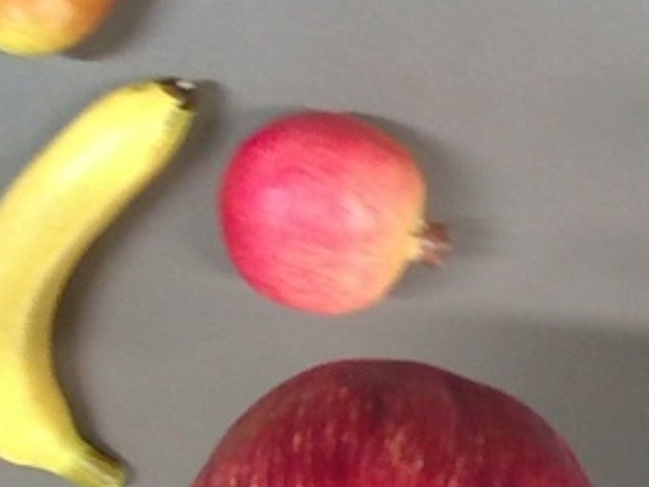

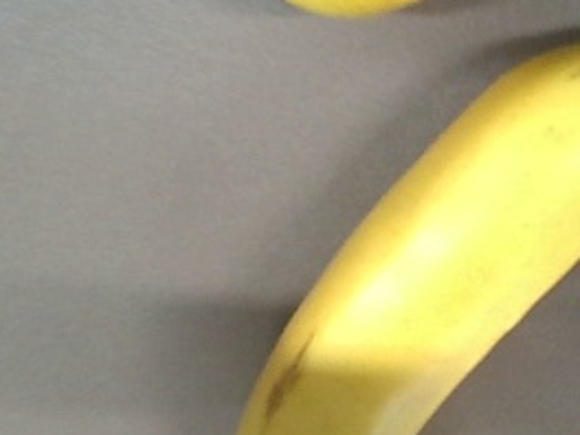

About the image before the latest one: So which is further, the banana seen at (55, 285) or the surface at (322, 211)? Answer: banana seen at (55, 285)
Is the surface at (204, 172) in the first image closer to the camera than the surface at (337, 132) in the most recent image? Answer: No.
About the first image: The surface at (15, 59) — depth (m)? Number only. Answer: 0.416
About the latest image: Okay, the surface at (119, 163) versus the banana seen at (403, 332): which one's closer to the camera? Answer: banana seen at (403, 332)
